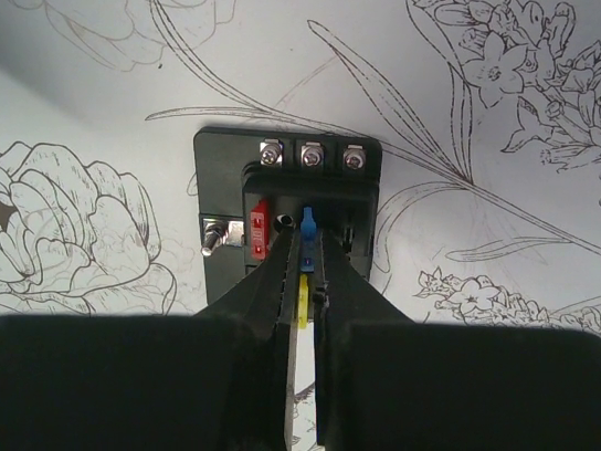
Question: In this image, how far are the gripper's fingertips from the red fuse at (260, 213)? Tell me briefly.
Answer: Measured at the fingertips, my distance to the red fuse at (260, 213) is 1.7 cm.

